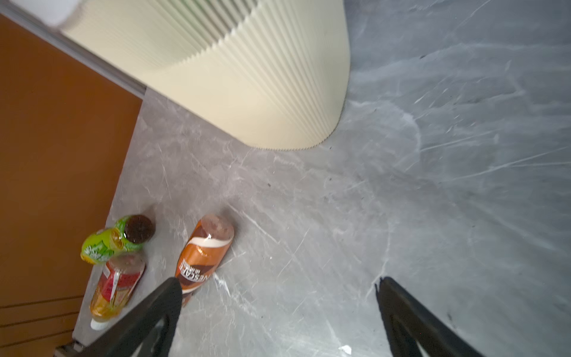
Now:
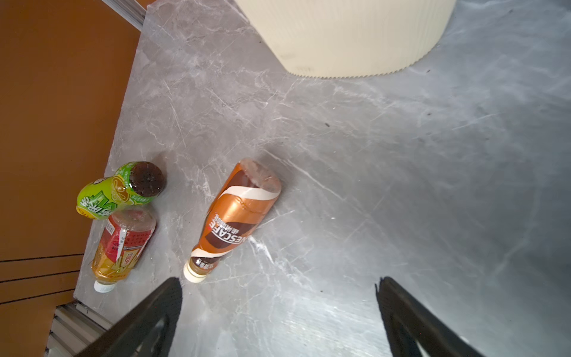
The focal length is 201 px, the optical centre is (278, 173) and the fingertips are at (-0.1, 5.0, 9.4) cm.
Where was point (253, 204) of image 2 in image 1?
[209, 250]
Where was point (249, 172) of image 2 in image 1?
[206, 226]
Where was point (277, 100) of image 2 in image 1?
[237, 164]
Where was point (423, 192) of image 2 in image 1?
[326, 236]
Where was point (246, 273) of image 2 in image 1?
[211, 306]
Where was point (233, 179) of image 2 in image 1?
[195, 232]
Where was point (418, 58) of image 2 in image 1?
[323, 138]
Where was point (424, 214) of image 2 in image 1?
[327, 253]
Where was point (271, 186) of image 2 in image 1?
[223, 235]
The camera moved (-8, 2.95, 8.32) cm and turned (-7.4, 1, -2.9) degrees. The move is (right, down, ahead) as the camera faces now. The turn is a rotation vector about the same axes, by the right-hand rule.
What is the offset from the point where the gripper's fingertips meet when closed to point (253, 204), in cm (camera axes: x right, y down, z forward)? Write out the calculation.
Match in image 1: (209, 250)
Lens distortion: small
Corrected for the turn = (209, 250) rotated by (7.4, -1, 2.9) degrees = (205, 218)
Shift in x = 205 - 253 = -48 px
Pixels from centre = 205 - 278 = -73 px
Depth = (focal length · move right - pixels from centre · move ahead) / shift = (201 · (-8) - (-73) · 8.32) / (-48) = (-1608 - (-607.36)) / (-48) = -1000.64 / (-48) = 20.8 cm
Right of the camera ≈ -2.6 cm
Down from the camera ≈ 3.0 cm
Offset = (right, down, depth) - fingertips = (-2.6, 3.0, 20.8) - (-0.1, 5.0, 9.4) = (-2.5, -2.0, 11.4) cm
Between the fingers? no
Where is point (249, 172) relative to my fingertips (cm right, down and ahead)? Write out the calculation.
Match in image 1: (206, 226)
Lens distortion: small
Corrected for the turn = (206, 226) rotated by (7.4, -1, 2.9) degrees = (202, 196)
Shift in x = 202 - 249 = -47 px
Pixels from centre = 202 - 278 = -76 px
Depth = (focal length · move right - pixels from centre · move ahead) / shift = (201 · (-8) - (-76) · 8.32) / (-47) = (-1608 - (-632.32)) / (-47) = -975.68 / (-47) = 20.8 cm
Right of the camera = (x - centre x) · depth / focal length = (249 - 278) · 20.8 / 201 = -3.0 cm
Down from the camera = (y - centre y) · depth / focal length = (172 - 173) · 20.8 / 201 = -0.1 cm
Offset = (right, down, depth) - fingertips = (-3.0, -0.1, 20.8) - (-0.1, 5.0, 9.4) = (-2.9, -5.1, 11.4) cm
Between the fingers? no
